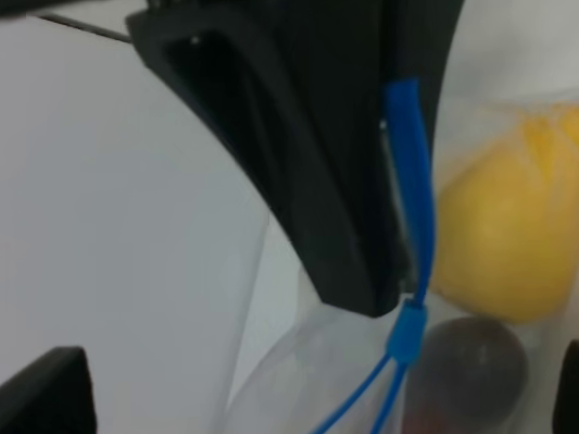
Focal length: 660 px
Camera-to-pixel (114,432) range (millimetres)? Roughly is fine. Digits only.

501

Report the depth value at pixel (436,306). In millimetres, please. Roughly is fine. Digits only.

294

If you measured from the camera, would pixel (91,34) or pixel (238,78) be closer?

pixel (238,78)

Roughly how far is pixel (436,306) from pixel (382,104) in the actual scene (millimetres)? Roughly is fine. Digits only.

189

